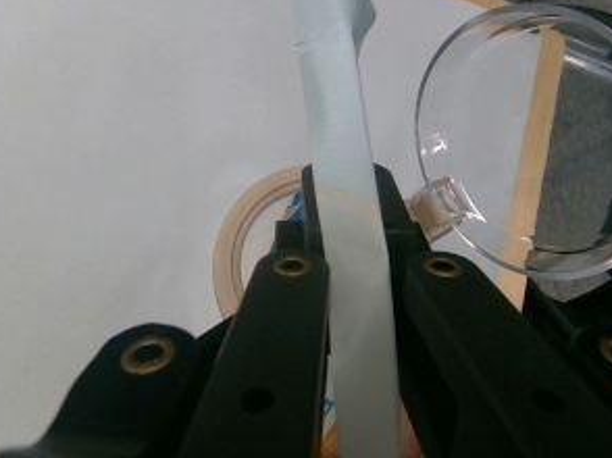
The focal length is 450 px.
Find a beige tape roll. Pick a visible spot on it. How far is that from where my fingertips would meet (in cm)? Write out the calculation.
Where the fingertips would meet: pixel (352, 216), depth ≈ 11.2 cm
Beige tape roll: pixel (277, 186), depth ≈ 17.4 cm
Ahead = object depth - fingertip depth = 17.4 - 11.2 = 6.2 cm
Right of the fingertips ≈ -2.3 cm
Down from the fingertips ≈ -1.1 cm
Total distance = sqrt(ahead^2 + right^2 + down^2) = sqrt(6.2^2 + (-2.3)^2 + (-1.1)^2) = 6.7 cm
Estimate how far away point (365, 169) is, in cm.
9.4
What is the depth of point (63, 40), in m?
0.285
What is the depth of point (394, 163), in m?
0.296
